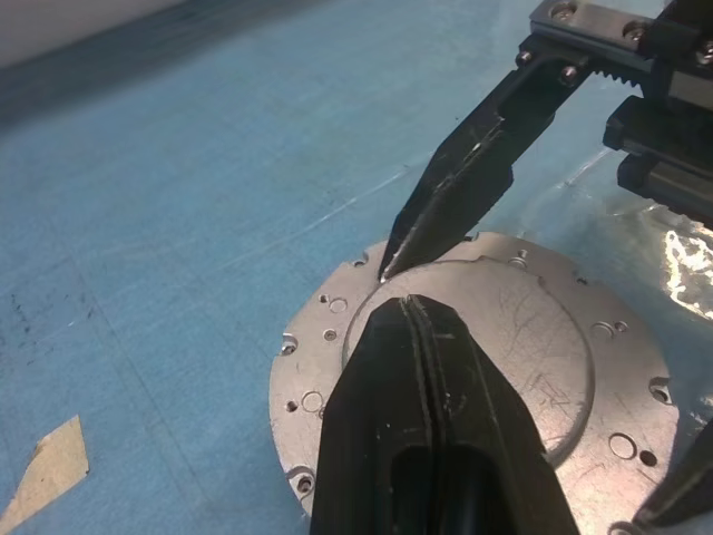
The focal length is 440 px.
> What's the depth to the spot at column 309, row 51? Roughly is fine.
14 in
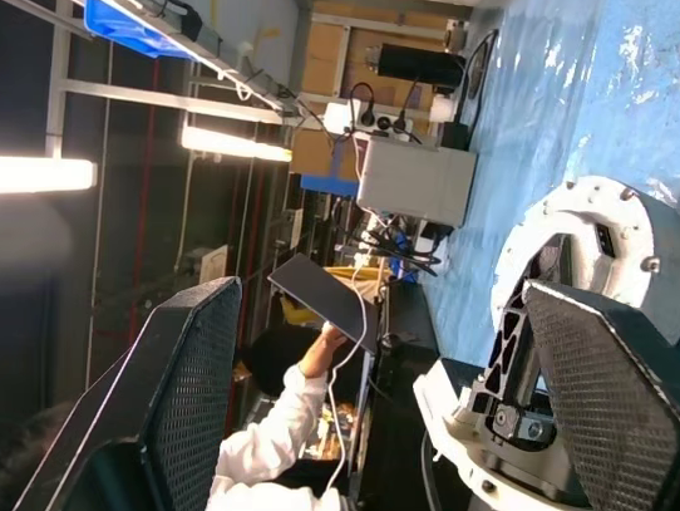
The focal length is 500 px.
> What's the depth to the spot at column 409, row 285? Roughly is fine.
37 in
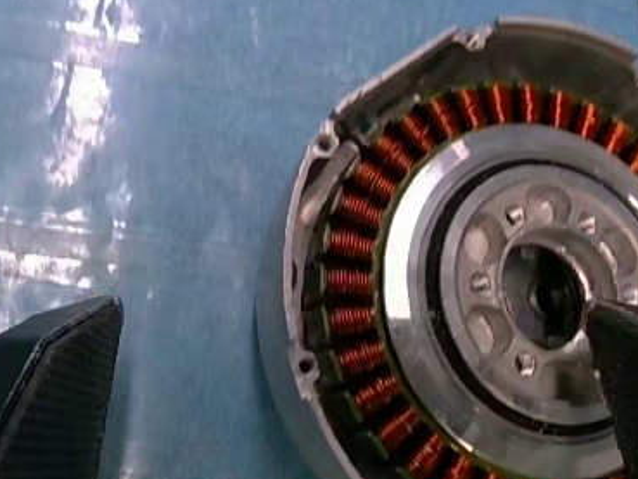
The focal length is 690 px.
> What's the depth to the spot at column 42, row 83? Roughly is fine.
5 in
